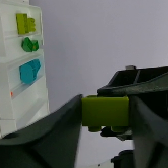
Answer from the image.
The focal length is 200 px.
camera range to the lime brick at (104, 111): 13.2 cm
